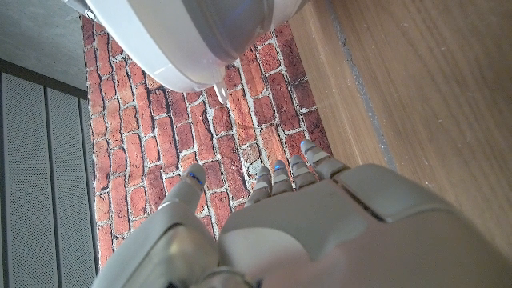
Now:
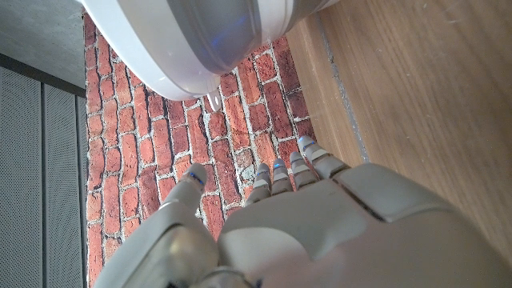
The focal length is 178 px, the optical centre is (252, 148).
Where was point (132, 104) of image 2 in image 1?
[134, 103]
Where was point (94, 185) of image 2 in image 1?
[101, 186]
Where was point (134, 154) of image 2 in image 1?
[139, 153]
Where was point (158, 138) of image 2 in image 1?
[162, 136]
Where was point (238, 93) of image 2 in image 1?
[241, 86]
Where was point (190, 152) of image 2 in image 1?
[195, 149]
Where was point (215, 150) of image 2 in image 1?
[221, 146]
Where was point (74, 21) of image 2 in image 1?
[72, 22]
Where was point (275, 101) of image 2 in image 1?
[280, 92]
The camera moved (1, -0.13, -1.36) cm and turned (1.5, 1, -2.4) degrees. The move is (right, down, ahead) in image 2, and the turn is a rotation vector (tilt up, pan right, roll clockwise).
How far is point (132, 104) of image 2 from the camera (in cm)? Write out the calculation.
Match in image 1: (134, 103)
Lens distortion: small
With the camera's turn undone = (134, 103) rotated by (-1.5, -1, 2.4) degrees = (132, 102)
Shift in y = 102 − 104 = -2 px, too small to triangulate
Depth ≈ 67.2 cm
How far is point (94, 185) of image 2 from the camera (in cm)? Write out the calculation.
Match in image 1: (101, 186)
Lens distortion: small
With the camera's turn undone = (101, 186) rotated by (-1.5, -1, 2.4) degrees = (93, 185)
Shift in x = 93 − 94 = -1 px, too small to triangulate
Depth ≈ 62.8 cm
